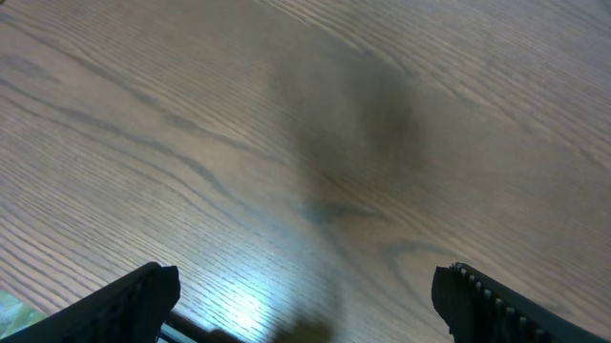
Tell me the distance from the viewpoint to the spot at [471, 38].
41.3cm

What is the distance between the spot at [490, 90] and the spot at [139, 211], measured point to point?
45.4cm

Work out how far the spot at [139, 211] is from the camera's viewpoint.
35.0cm

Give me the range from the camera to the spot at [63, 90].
37.9cm

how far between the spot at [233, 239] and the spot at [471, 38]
40.1cm

